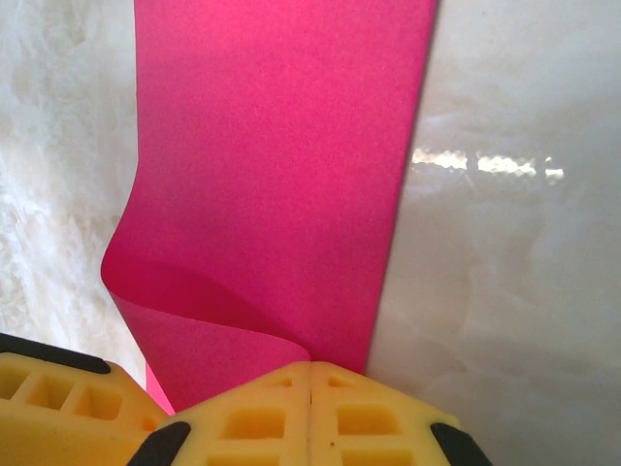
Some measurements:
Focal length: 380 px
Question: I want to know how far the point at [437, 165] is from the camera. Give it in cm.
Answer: The depth is 6.8 centimetres.

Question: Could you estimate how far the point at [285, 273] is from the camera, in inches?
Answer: Somewhere near 3.7 inches.

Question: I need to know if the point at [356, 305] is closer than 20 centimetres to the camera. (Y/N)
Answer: Y

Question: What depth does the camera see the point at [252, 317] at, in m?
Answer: Close to 0.104 metres.

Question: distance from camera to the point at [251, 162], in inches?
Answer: 3.7 inches or so.

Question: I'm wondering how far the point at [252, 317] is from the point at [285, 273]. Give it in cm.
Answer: Around 1.9 centimetres.

